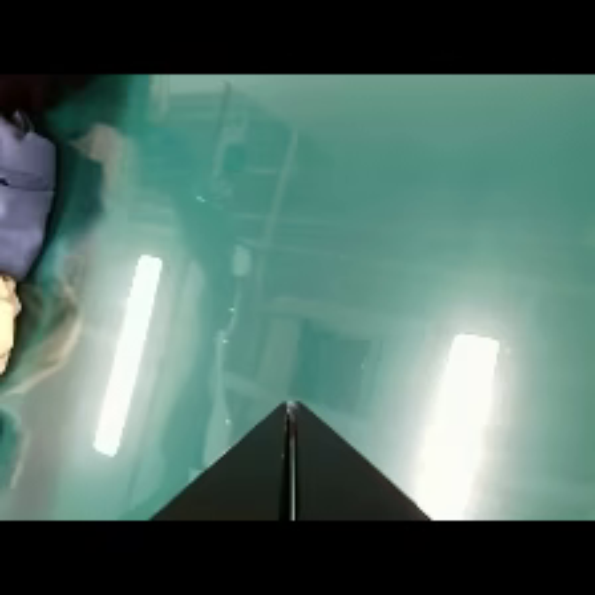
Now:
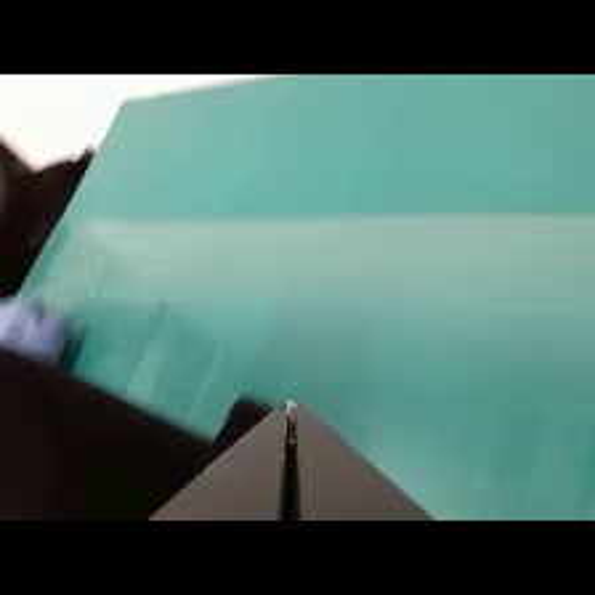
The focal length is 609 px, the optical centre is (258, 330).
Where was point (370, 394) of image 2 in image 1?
[412, 180]
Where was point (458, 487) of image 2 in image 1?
[538, 299]
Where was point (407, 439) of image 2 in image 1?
[465, 238]
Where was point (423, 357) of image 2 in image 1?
[487, 112]
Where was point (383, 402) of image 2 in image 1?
[430, 189]
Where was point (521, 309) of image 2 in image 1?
out of view
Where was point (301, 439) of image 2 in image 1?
on the gripper
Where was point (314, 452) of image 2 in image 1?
on the gripper
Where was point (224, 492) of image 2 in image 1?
on the gripper
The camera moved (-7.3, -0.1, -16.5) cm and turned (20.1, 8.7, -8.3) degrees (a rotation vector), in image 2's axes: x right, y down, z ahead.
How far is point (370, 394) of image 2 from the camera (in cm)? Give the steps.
Match in image 1: (412, 180)
Lens distortion: small
Corrected for the turn = (412, 180) rotated by (-20.1, -8.7, 8.3) degrees = (318, 414)
Disparity in x = 318 - 370 = -52 px
Pixels from centre = 318 - 258 = 60 px
Depth = (focal length * move right - pixels from centre * move ahead) / disparity = (609 * (-7.3) - 60 * (-16.5)) / (-52) = (-4445.7 - (-990)) / (-52) = -3455.7 / (-52) = 66.5 cm
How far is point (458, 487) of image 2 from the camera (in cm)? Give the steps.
Match in image 1: (538, 299)
Lens distortion: small
Corrected for the turn = (538, 299) rotated by (-20.1, -8.7, 8.3) degrees = (430, 549)
Disparity in y = 549 - 487 = 62 px
Pixels from centre = 549 - 330 = 219 px
Depth = (focal length * move down - pixels from centre * move ahead) / disparity = (609 * (-0.1) - 219 * (-16.5)) / 62 = (-60.9 - (-3613.5)) / 62 = 3552.6 / 62 = 57.3 cm
